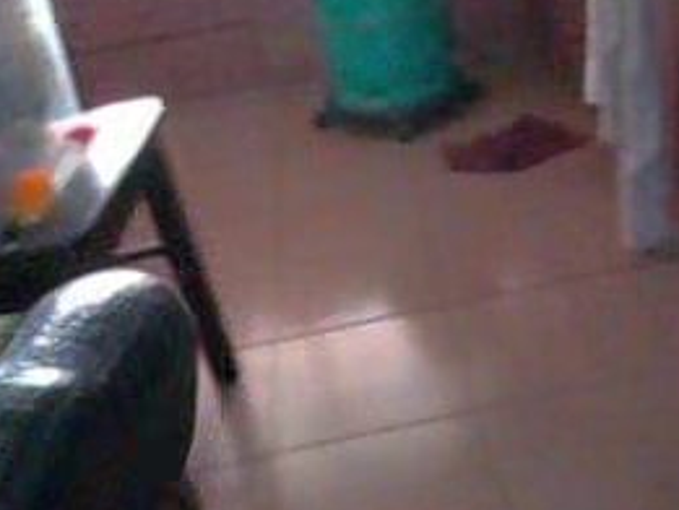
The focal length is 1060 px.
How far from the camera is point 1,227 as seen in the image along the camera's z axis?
1.113 meters

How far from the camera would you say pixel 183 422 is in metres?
0.102

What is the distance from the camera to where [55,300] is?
0.309 ft

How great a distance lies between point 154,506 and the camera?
0.093 m

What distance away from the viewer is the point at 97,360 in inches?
3.30

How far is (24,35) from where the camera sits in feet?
4.109

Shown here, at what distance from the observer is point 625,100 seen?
1524mm

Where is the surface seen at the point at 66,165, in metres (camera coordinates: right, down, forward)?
(-0.306, -0.102, 1.265)

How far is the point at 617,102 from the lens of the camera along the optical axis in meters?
1.540

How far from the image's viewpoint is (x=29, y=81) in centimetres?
125.3
